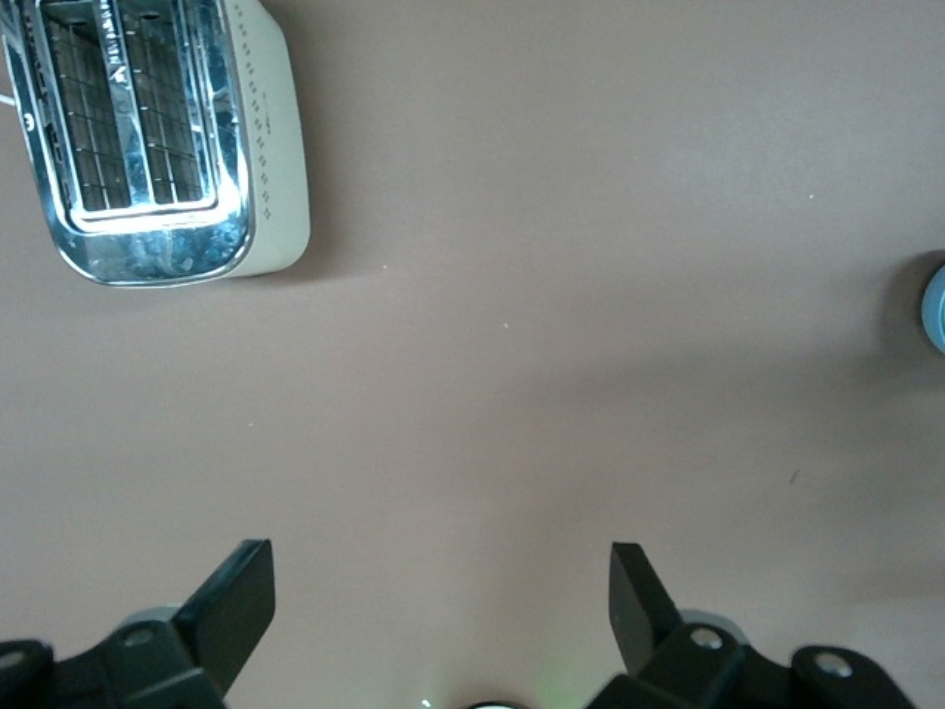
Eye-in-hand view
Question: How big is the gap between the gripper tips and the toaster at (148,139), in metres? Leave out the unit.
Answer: 0.402

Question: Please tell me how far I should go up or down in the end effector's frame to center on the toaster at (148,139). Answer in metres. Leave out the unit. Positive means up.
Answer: 0.200

